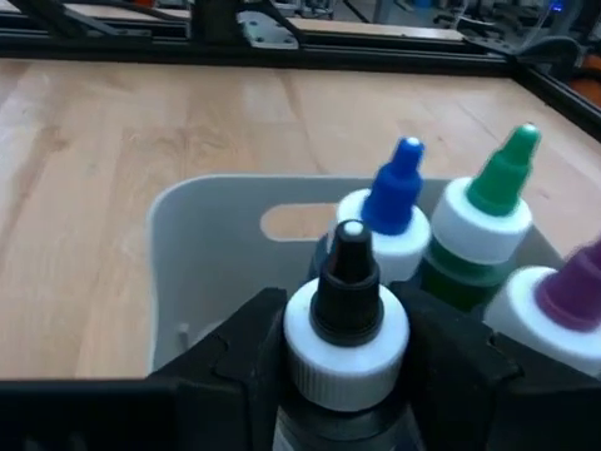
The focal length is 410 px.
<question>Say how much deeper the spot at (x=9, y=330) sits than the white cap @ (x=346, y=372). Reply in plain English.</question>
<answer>The difference in camera distance, the spot at (x=9, y=330) minus the white cap @ (x=346, y=372), is 10.0 cm.</answer>
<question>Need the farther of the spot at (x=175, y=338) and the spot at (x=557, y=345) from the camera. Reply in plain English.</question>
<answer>Ranking the spot at (x=175, y=338) and the spot at (x=557, y=345) by depth, the farther comes out as the spot at (x=175, y=338).</answer>
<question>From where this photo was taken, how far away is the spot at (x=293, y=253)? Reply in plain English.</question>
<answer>The camera is separated from the spot at (x=293, y=253) by 17.3 cm.</answer>
